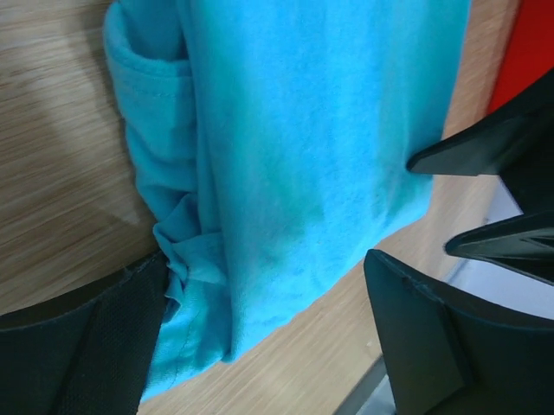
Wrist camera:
what depth is the spot at pixel x=112, y=120 at
Round it. Don't use digits. Eleven centimetres.
what depth is the spot at pixel x=254, y=62 at
Round it. Don't use digits. Ten centimetres.
what depth is the spot at pixel x=163, y=204 at
Round it. Don't use digits. Thirteen centimetres.
what depth is the spot at pixel x=484, y=153 at
Round it. Don't use digits. Twenty-one centimetres.
what depth is the spot at pixel x=43, y=63 at
Round it. Don't use digits. Nine centimetres.
what depth is the spot at pixel x=460, y=223 at
Round it. Don't use digits. Fifty-seven centimetres.
How far from the camera would you say the spot at pixel x=120, y=258 is? Round it. Don't use digits. Thirteen centimetres.
What is the Euclidean distance between the spot at pixel x=43, y=63 and the spot at pixel x=484, y=153? Round it. Don't use digits. Twenty-three centimetres.
